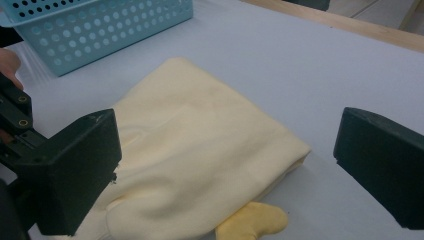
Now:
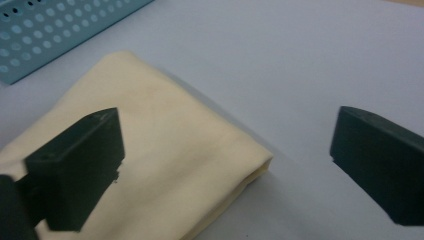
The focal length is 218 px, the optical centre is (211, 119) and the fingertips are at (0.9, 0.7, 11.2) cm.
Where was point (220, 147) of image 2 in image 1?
[273, 137]
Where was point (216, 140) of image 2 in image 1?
[268, 132]
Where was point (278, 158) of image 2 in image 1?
[311, 155]
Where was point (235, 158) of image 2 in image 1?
[286, 146]
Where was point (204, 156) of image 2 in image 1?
[261, 143]
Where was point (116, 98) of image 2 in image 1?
[185, 93]
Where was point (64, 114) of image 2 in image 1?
[139, 101]
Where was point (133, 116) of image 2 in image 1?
[198, 109]
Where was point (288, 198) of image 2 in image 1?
[321, 186]
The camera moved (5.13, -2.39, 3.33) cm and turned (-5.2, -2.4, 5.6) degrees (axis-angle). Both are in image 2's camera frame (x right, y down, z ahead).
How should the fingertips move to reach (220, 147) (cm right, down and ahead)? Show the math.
Match in image 1: (273, 137)
Lens distortion: small
Without the rotation = (273, 137) rotated by (5.2, 2.4, -5.6) degrees = (283, 111)
Parallax in x = 283 - 220 = 63 px
Pixels from centre = 283 - 211 = 72 px
Depth = (focal length * move right - pixels from centre * move ahead) / parallax = (218 * 5.13 - 72 * 3.33) / 63 = (1118.34 - 239.76) / 63 = 878.58 / 63 = 13.9 cm
Right of the camera = (x - centre x) * depth / focal length = (220 - 211) * 13.9 / 218 = 0.6 cm
Down from the camera = (y - centre y) * depth / focal length = (147 - 119) * 13.9 / 218 = 1.8 cm
From the fingertips = (right, down, depth) - fingertips = (0.6, 1.8, 13.9) - (0.9, 0.7, 11.2) = (-0.3, 1.1, 2.7) cm
Between the fingers? no
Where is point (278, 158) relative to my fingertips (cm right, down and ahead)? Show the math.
Match in image 1: (311, 155)
Lens distortion: small
Without the rotation = (311, 155) rotated by (5.2, 2.4, -5.6) degrees = (323, 125)
Parallax in x = 323 - 278 = 45 px
Pixels from centre = 323 - 211 = 112 px
Depth = (focal length * move right - pixels from centre * move ahead) / parallax = (218 * 5.13 - 112 * 3.33) / 45 = (1118.34 - 372.96) / 45 = 745.38 / 45 = 16.6 cm
Right of the camera = (x - centre x) * depth / focal length = (278 - 211) * 16.6 / 218 = 5.1 cm
Down from the camera = (y - centre y) * depth / focal length = (158 - 119) * 16.6 / 218 = 3.0 cm
From the fingertips = (right, down, depth) - fingertips = (5.1, 3.0, 16.6) - (0.9, 0.7, 11.2) = (4.2, 2.3, 5.4) cm
Between the fingers? no
